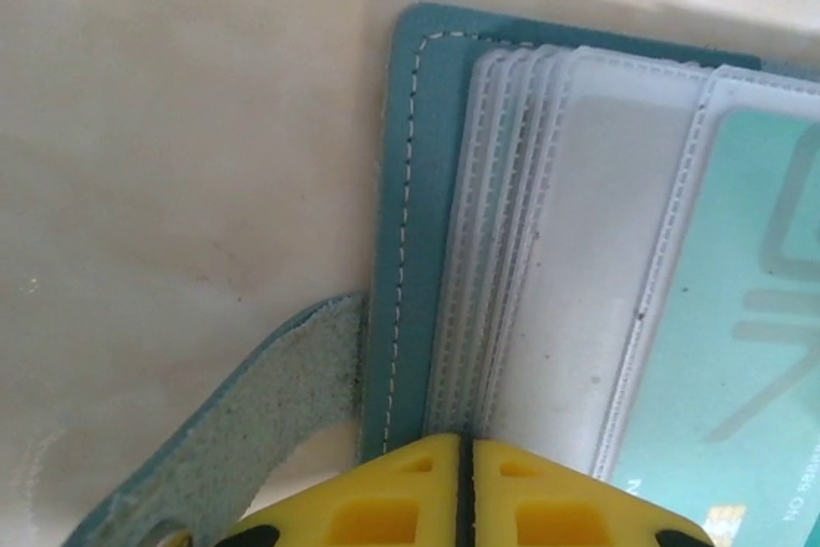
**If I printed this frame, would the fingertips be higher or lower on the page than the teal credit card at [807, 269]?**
Lower.

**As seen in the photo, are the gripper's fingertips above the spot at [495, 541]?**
Yes.

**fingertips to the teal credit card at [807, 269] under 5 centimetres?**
No.

